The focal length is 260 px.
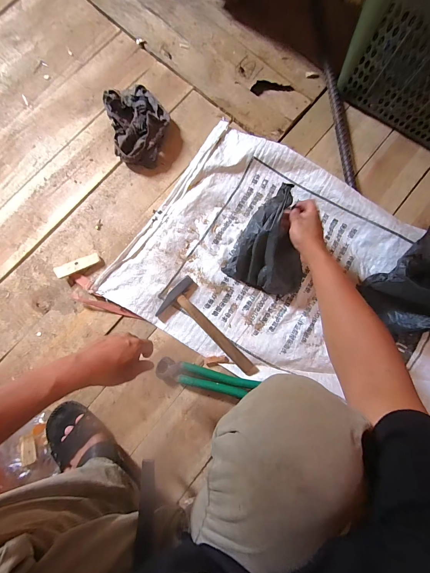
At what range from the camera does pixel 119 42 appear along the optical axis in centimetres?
70.4

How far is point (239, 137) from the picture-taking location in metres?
0.674

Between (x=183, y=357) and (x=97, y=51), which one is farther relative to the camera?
(x=97, y=51)

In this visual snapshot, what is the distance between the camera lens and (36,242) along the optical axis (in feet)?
2.059

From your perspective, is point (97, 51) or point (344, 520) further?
point (97, 51)

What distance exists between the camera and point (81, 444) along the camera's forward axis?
1.739ft

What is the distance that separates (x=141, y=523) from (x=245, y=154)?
0.754 metres

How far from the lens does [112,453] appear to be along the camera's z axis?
20.47 inches

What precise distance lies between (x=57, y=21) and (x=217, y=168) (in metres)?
0.603

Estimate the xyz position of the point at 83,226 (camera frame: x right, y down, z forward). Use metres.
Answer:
(-0.324, -0.147, 0.636)

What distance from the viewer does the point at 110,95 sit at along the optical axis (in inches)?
25.68

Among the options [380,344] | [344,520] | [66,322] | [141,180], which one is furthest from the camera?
[141,180]

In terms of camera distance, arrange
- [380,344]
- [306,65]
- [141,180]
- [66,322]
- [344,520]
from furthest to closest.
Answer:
[306,65], [141,180], [66,322], [380,344], [344,520]

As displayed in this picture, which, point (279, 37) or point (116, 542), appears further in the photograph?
point (279, 37)

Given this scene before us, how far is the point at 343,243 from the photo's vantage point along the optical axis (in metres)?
0.655

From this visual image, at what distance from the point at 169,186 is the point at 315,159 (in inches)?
15.95

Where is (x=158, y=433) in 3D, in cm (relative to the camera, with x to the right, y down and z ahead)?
(-12.3, 32.0, 56.4)

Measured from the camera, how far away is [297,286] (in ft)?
2.029

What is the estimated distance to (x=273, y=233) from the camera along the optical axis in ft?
1.688

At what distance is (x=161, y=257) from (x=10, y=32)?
0.744 meters

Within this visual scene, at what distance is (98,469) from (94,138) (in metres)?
0.739

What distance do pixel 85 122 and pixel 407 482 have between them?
2.963ft

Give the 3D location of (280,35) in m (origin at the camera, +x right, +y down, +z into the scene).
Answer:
(0.189, -0.727, 0.750)
